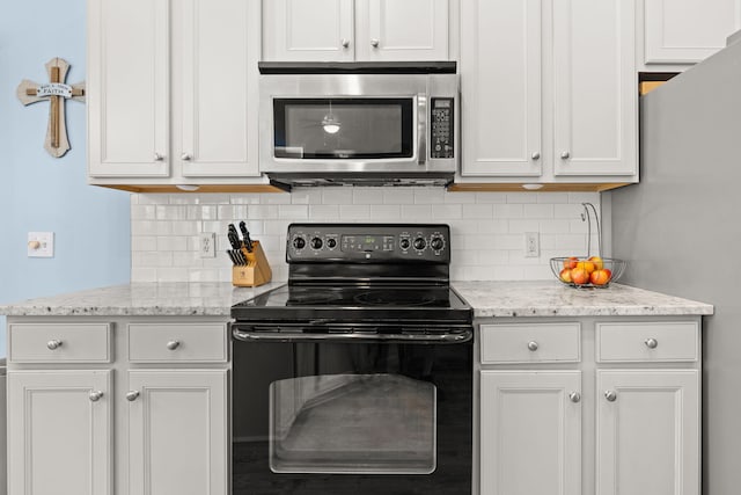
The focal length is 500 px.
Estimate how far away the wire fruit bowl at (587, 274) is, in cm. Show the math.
Endpoints: (551, 269), (623, 269)
True size ~ 29.9 cm
Apparent size = 623 - 551 = 72 px
Depth = focal length * true size / apparent size = 500 * 29.9 / 72 = 207.6 cm
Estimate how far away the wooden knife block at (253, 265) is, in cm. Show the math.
Endpoints: (253, 240), (253, 287)
True size ~ 20.2 cm
Apparent size = 287 - 240 = 47 px
Depth = focal length * true size / apparent size = 500 * 20.2 / 47 = 214.9 cm
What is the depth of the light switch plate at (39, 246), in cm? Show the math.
Endpoints: (27, 244), (54, 244)
True size ~ 13.2 cm
Apparent size = 54 - 27 = 27 px
Depth = focal length * true size / apparent size = 500 * 13.2 / 27 = 244.4 cm
